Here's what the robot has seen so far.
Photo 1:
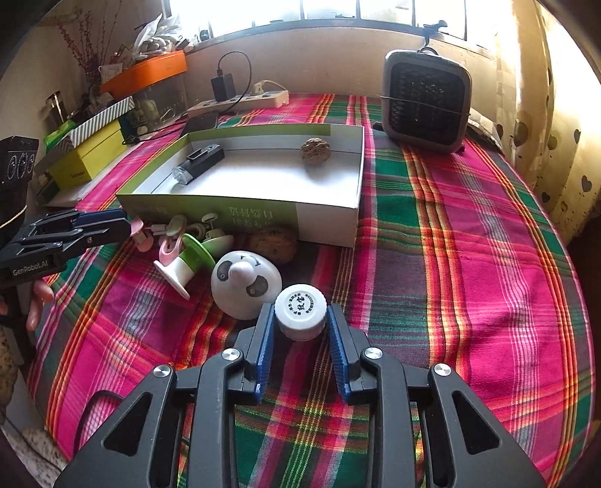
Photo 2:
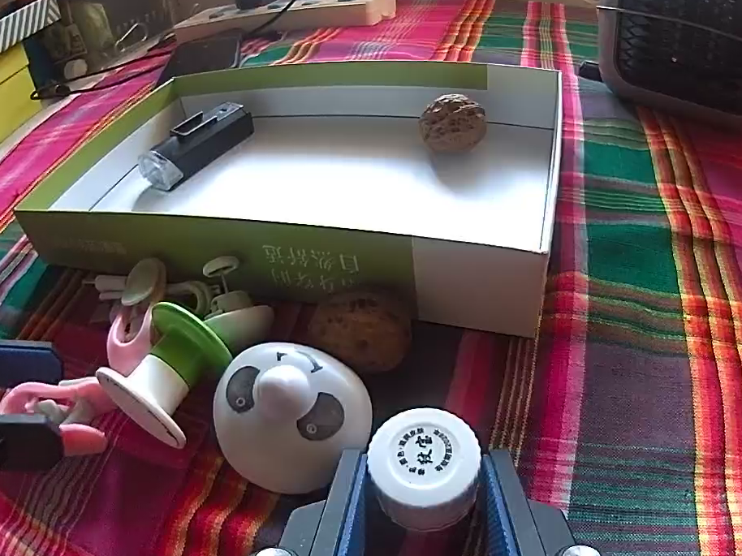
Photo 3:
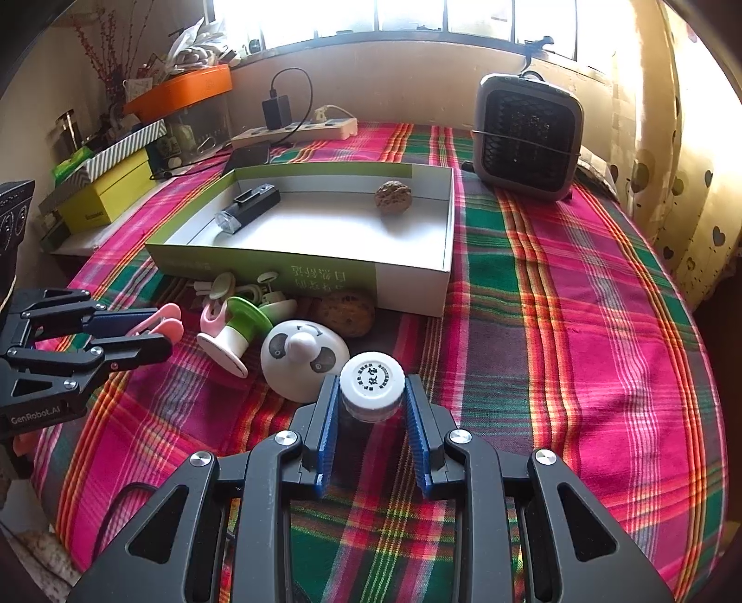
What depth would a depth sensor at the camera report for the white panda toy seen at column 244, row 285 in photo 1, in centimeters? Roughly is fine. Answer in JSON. {"value_cm": 12}
